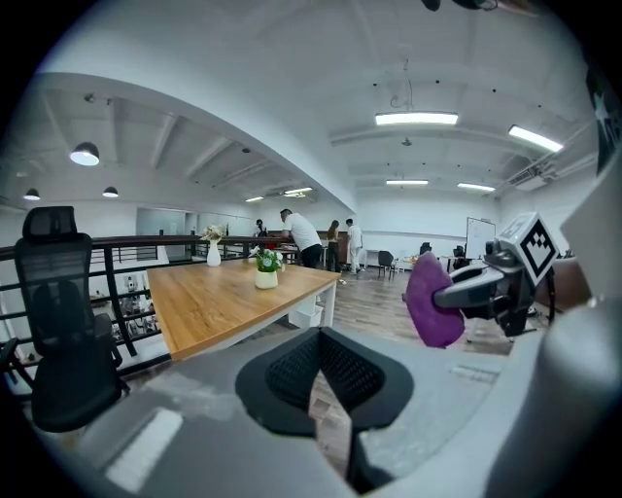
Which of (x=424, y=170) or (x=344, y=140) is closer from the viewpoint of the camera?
(x=344, y=140)

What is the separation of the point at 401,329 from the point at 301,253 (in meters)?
1.627

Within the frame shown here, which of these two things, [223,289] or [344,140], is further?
[344,140]

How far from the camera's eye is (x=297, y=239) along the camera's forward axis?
2.056 m

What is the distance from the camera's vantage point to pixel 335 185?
3.491 meters

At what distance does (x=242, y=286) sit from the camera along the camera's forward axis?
2.129 feet

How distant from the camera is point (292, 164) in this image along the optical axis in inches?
79.73

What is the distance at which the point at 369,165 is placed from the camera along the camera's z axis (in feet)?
12.795

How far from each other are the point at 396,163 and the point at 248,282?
475.2 cm

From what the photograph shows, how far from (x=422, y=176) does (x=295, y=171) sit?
422.4 centimetres

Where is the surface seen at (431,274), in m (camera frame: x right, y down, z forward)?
(0.177, 0.036, 0.188)

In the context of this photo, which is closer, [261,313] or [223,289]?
[261,313]

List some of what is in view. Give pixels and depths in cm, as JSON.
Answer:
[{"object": "potted plant", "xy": [266, 270], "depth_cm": 64.4}]

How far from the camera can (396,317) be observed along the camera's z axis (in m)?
1.795

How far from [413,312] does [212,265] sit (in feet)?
3.922

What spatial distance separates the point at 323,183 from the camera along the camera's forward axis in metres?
2.876

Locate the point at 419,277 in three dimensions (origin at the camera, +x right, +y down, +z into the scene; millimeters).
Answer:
(167, 42, 203)

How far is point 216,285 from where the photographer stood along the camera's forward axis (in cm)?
61.4
